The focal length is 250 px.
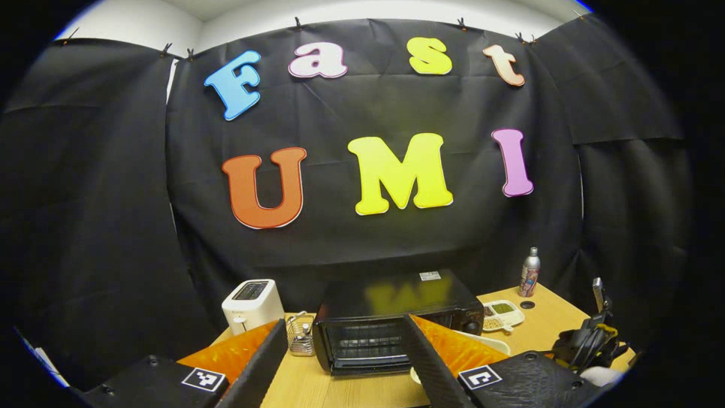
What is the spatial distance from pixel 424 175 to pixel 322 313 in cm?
58.5

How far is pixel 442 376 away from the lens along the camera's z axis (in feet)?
0.227

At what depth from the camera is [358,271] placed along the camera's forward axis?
0.751 meters

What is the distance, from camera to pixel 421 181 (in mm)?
782

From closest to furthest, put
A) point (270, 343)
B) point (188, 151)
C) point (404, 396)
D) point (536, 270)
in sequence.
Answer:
point (270, 343) → point (404, 396) → point (536, 270) → point (188, 151)

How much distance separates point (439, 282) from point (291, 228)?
49.5 centimetres

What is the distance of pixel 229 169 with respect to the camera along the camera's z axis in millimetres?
730

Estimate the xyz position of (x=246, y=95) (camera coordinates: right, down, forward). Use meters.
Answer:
(-0.432, -0.484, 0.753)

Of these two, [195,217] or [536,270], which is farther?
[195,217]

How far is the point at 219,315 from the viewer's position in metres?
0.730

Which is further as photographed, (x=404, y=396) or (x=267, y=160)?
(x=267, y=160)

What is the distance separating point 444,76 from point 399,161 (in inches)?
18.63

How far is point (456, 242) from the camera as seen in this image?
2.538 ft

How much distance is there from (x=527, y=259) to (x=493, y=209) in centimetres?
24.8

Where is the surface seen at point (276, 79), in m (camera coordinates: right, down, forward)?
(-0.314, -0.549, 0.762)

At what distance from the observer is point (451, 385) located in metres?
0.061

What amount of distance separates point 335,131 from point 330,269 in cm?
52.0

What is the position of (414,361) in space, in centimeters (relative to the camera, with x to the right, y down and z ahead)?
(3.1, 9.9, 10.5)

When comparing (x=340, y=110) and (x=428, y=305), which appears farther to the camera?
(x=340, y=110)

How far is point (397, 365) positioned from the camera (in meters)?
0.384

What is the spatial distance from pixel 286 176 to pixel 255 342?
70.8 centimetres

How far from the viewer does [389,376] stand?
1.252 ft

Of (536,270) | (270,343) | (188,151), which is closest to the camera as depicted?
(270,343)
